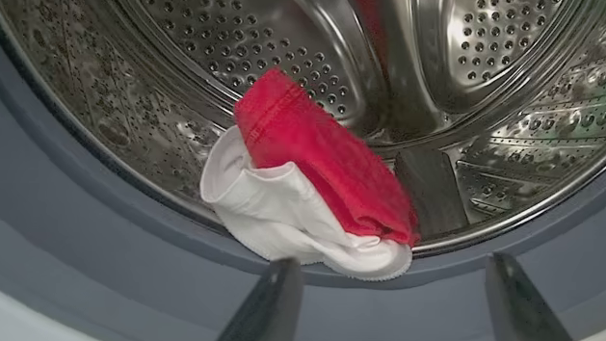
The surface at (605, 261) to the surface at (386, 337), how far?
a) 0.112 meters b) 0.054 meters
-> a) 0.112 meters
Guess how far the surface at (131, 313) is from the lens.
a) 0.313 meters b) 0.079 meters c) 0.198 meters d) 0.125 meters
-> c) 0.198 meters
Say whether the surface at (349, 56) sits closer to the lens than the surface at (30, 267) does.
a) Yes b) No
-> b) No
